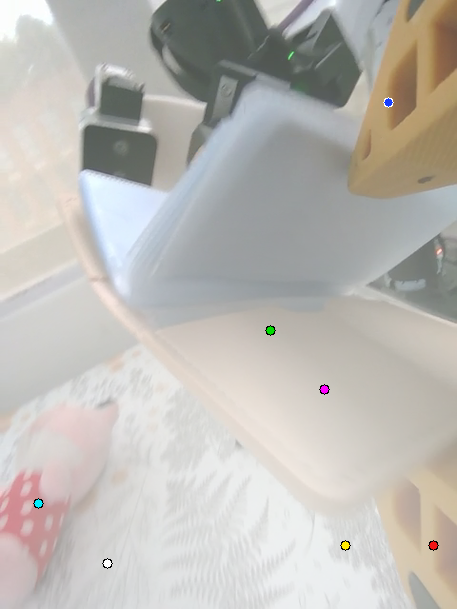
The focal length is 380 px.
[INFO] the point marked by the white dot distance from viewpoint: 31.5 cm
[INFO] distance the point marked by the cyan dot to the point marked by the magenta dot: 35.3 cm
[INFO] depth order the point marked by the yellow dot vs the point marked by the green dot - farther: The point marked by the yellow dot
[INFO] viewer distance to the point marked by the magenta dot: 6.8 cm
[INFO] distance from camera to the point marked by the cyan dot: 32.5 cm
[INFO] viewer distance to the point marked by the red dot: 5.8 cm
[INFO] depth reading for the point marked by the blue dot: 7.0 cm
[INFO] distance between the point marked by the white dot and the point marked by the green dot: 33.1 cm
